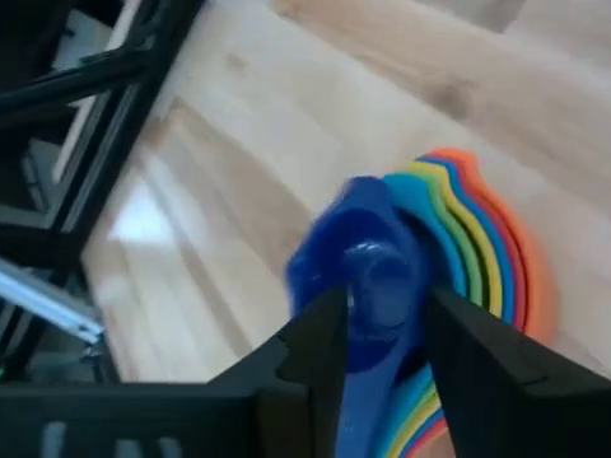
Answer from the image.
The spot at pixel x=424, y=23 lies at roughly 21.3 centimetres from the camera.
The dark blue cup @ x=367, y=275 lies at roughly 13.5 centimetres from the camera.
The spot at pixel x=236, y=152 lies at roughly 30.8 centimetres from the camera.
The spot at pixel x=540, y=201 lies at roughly 16.0 centimetres from the camera.
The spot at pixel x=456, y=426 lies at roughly 7.9 centimetres from the camera.
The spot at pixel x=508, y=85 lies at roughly 17.7 centimetres from the camera.
